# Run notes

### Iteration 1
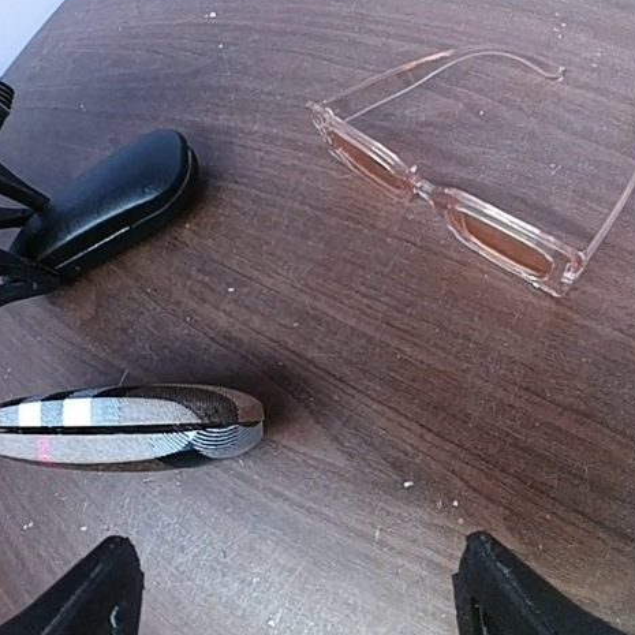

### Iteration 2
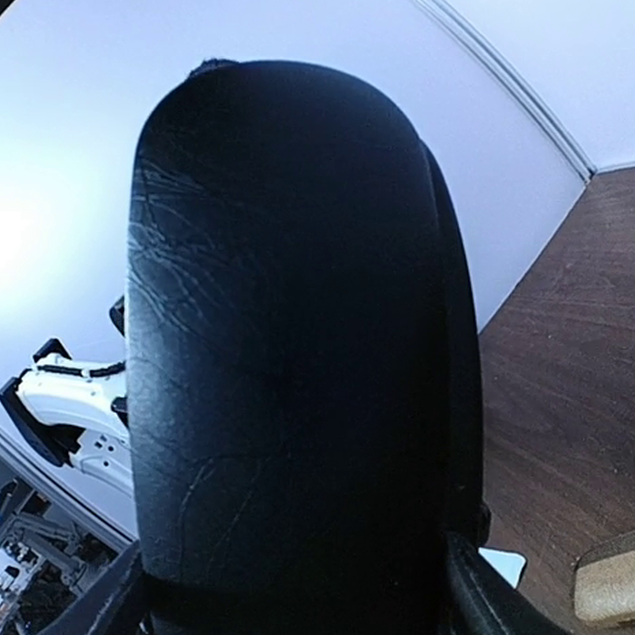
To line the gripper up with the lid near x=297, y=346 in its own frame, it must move 5.1 centimeters up.

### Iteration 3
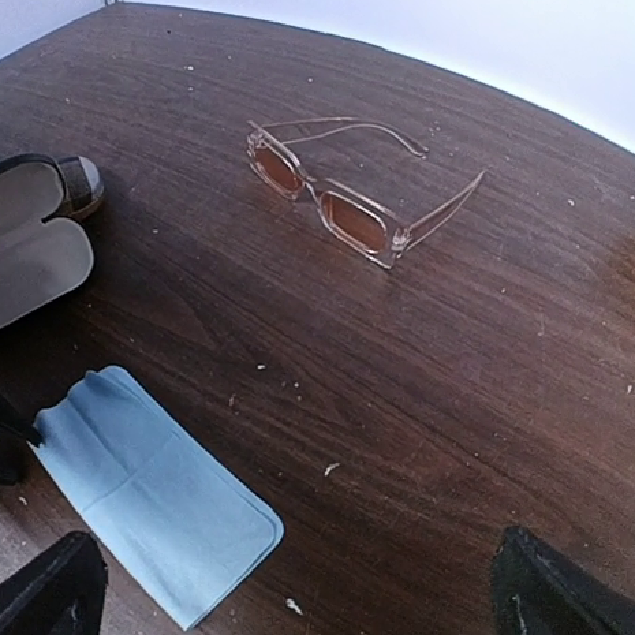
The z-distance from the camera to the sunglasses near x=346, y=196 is 26.9 centimeters.

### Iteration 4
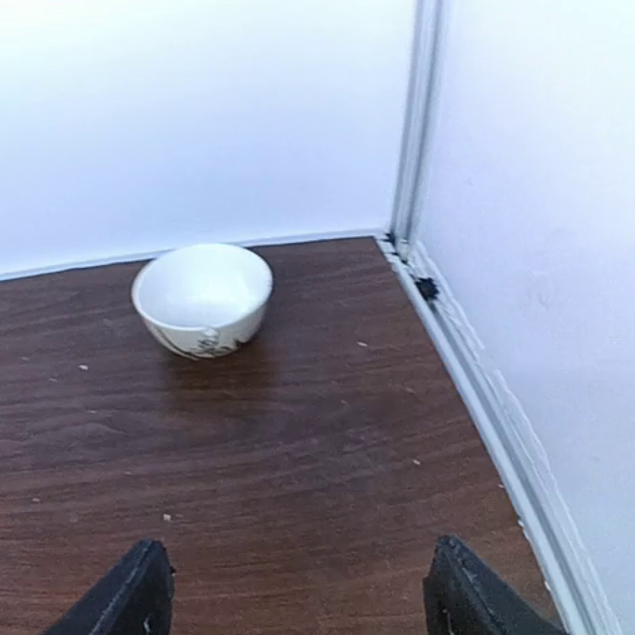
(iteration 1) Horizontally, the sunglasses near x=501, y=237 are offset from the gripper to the right.
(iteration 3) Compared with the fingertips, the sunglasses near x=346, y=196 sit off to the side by 3.2 centimeters right.
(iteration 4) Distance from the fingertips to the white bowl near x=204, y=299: 35.3 centimeters.
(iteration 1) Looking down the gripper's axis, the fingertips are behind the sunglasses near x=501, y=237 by 10.3 centimeters.
